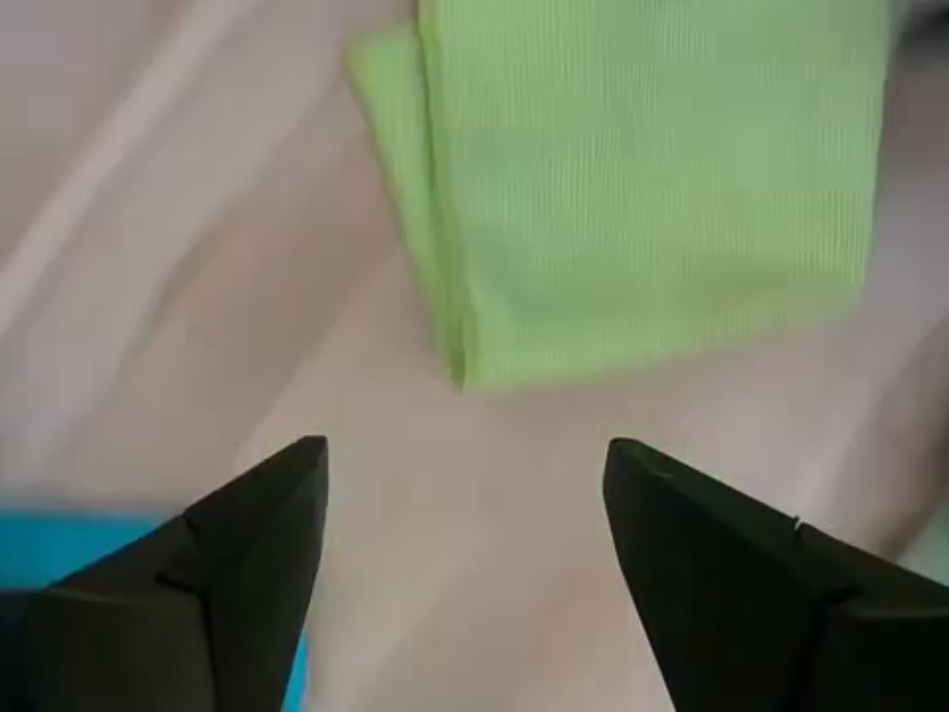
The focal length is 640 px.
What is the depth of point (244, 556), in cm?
6.8
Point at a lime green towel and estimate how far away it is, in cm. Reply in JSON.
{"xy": [629, 139], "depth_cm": 22.6}
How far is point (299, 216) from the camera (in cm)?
21.3
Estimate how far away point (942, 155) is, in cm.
24.7
